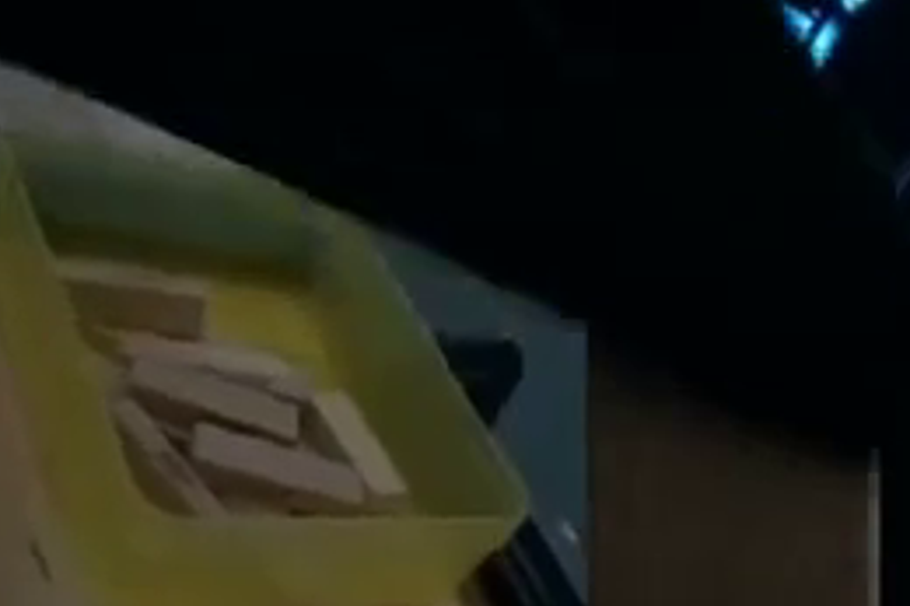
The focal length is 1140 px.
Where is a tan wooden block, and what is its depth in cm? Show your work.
Position in the image: (271, 471)
Edges: (193, 447), (360, 498)
Apparent span = sqrt((360 - 193)^2 + (498 - 447)^2) = 175 px
True span ≈ 7.6 cm
Depth = focal length * true span / apparent span = 1140 * 7.6 / 175 = 49.5 cm
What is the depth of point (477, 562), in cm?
52.7
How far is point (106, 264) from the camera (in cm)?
59.4
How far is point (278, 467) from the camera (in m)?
0.505
